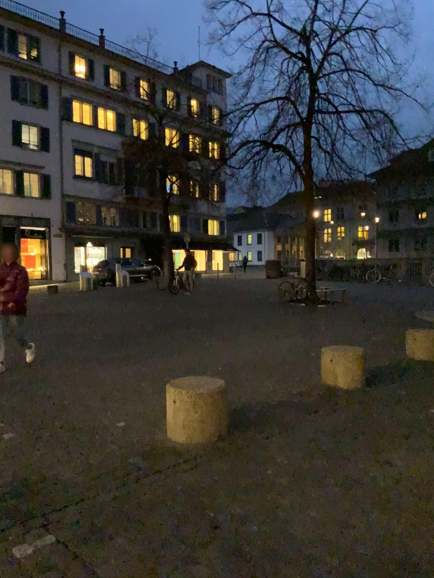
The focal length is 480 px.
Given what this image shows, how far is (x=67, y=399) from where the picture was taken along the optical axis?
4652mm

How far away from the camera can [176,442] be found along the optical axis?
11.9 ft

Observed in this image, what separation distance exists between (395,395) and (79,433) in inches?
123

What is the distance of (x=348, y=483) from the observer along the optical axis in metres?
3.00

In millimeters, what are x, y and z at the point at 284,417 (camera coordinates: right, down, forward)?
(605, 1190, 4223)

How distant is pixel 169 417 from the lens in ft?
12.2

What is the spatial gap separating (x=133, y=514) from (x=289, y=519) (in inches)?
33.1

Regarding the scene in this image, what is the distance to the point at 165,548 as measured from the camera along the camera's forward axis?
229cm

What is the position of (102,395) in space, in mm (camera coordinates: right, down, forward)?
(-1148, 1131, 4820)

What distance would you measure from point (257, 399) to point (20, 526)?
2.71m

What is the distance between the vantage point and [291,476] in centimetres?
309

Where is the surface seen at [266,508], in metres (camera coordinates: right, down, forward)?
(0.28, 1.26, 2.69)

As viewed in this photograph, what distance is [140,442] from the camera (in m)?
3.62

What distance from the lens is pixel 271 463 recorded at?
10.8ft

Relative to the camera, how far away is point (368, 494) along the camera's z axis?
9.38 ft
